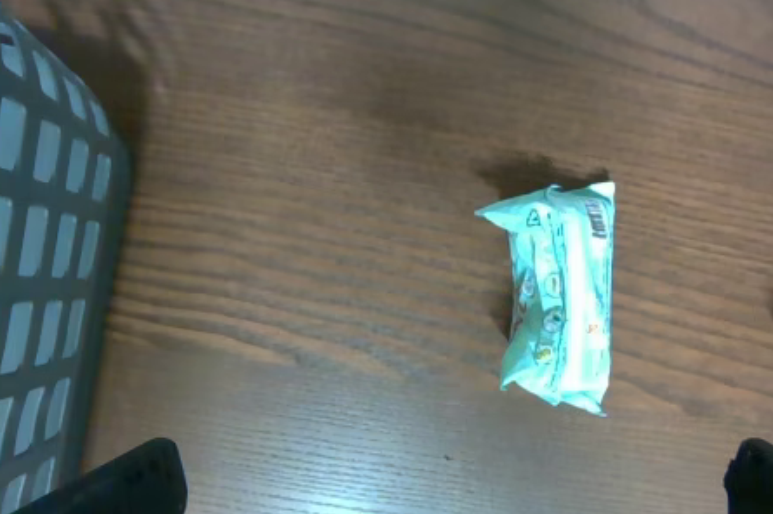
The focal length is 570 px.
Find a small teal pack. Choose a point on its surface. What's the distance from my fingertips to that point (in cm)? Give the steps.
Where the fingertips would meet: at (445, 473), depth: about 9.5 cm
Small teal pack: at (556, 221), depth: about 28.1 cm
Forward = object depth - fingertip depth = 28.1 - 9.5 = 18.6 cm
Right of the fingertips: about 5.3 cm
Down from the fingertips: about -6.0 cm
Distance = sqrt(forward^2 + right^2 + down^2) = sqrt(18.6^2 + 5.3^2 + (-6.0)^2) = 20.2 cm
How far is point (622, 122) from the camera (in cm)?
33.0
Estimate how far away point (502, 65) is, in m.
0.328
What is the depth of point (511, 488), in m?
0.314
